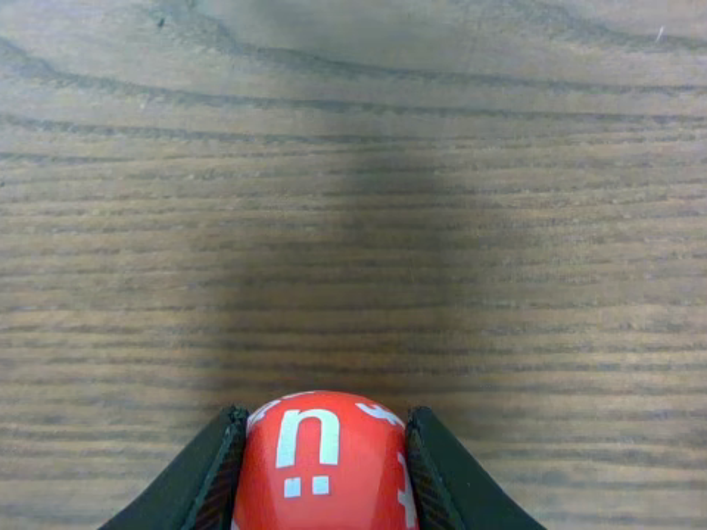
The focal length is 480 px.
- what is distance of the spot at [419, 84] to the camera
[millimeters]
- roughly 160 mm
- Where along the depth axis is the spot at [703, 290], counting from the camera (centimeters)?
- roughly 14.4 cm
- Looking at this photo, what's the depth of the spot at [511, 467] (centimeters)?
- roughly 13.1 cm
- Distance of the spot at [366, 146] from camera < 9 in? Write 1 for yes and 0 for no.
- 1
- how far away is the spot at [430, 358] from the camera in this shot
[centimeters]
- roughly 13.8 cm
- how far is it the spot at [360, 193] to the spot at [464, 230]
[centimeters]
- roughly 3.4 cm
